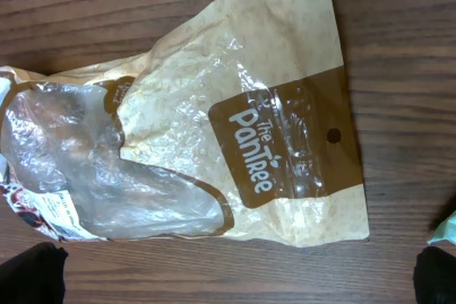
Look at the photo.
With the gripper as reference, the packet located at (186, 140) sits to the left.
Along the tool axis, the packet located at (186, 140) sits beyond the tool tip by 8.5 cm.
